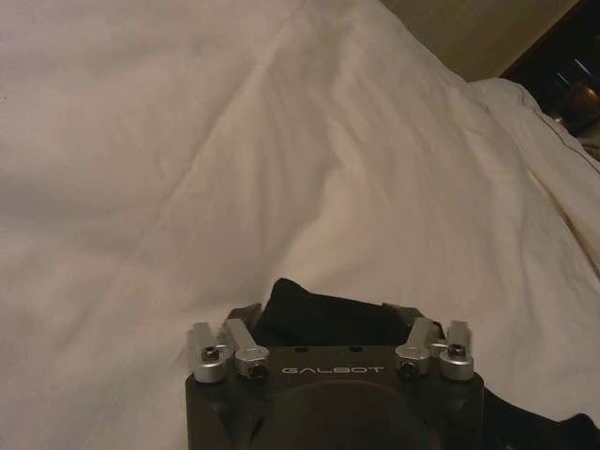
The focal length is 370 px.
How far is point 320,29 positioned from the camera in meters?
0.52

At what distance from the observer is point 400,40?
820 mm

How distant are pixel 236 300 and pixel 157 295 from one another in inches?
1.68

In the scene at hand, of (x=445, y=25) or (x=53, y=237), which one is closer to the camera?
(x=53, y=237)

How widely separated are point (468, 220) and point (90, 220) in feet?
1.26

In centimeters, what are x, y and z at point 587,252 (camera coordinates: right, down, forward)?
(55.5, 4.4, 71.3)

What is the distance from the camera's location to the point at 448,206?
0.41 m

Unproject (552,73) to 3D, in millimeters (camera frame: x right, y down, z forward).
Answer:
(1782, -1113, 2607)

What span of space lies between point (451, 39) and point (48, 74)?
128.54 inches

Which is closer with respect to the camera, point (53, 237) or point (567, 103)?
point (53, 237)

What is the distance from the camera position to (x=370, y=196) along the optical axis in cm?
32.4

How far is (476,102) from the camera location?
1002 millimetres

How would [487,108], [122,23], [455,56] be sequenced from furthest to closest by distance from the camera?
[455,56] > [487,108] > [122,23]

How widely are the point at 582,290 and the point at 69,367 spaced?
1.871 ft

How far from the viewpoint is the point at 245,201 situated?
0.739 ft

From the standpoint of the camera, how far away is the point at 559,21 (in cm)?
266.2

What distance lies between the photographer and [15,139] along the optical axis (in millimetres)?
164

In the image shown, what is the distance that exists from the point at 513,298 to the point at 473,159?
0.27 metres

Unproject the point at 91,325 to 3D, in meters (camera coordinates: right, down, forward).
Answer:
(-0.080, 0.036, 0.140)

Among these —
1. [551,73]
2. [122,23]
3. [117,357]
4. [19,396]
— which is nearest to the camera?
[19,396]

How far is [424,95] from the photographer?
2.145ft

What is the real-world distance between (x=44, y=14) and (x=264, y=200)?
0.17 m

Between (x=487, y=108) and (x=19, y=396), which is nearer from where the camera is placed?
(x=19, y=396)
